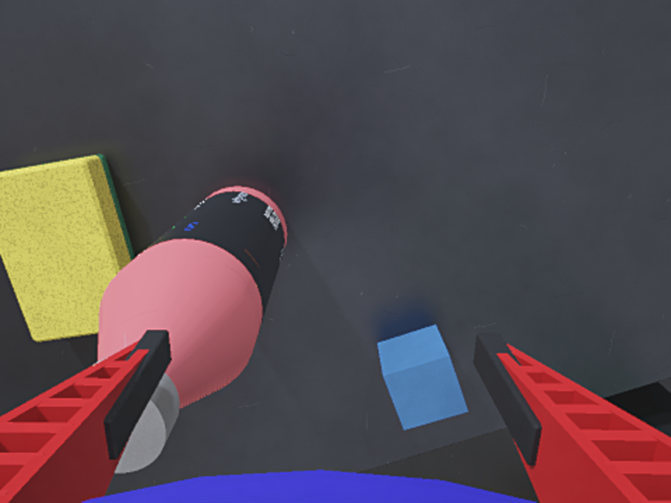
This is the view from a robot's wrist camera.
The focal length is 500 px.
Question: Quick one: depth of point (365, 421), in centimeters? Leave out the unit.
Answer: 36.4

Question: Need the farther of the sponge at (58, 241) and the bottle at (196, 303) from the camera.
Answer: sponge

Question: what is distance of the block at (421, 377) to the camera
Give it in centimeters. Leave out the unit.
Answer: 30.5

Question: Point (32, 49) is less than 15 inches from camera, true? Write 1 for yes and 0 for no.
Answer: 1

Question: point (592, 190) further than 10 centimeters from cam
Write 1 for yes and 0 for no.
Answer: 1

